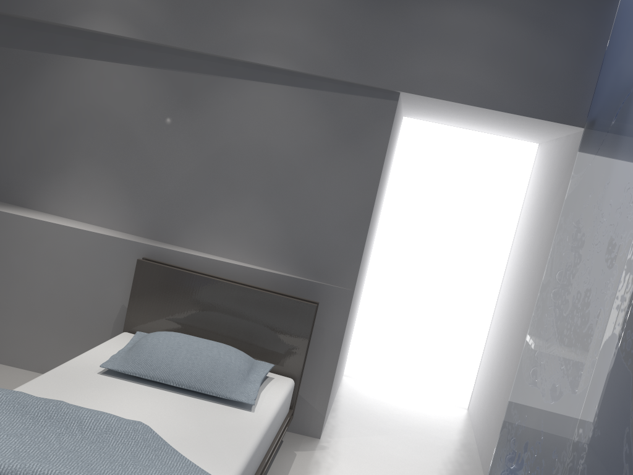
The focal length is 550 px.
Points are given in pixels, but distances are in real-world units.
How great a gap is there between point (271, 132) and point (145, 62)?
0.84 metres

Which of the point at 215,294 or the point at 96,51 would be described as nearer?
the point at 215,294

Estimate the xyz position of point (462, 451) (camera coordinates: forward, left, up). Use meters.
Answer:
(3.40, -0.90, -1.33)

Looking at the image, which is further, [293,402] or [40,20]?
[40,20]

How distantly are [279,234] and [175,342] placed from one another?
2.79ft

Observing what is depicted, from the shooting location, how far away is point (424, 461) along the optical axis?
3.19 metres

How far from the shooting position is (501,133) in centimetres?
371

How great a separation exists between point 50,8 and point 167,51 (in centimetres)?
70

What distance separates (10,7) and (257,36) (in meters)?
1.46

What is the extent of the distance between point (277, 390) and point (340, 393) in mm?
1301

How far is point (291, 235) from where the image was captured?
3.08 metres

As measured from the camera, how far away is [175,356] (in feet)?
8.27

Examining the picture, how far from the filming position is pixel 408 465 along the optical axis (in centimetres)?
310

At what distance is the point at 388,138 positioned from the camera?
294cm

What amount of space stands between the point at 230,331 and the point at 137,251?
710mm

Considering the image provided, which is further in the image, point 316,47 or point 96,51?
point 96,51

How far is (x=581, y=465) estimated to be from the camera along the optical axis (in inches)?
70.2

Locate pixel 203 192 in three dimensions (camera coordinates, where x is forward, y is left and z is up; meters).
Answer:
(3.15, 0.65, 0.26)

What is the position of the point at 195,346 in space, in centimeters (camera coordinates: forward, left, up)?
(261, 58, -52)

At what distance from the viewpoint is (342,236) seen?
119 inches

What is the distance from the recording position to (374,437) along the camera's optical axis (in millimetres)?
3339
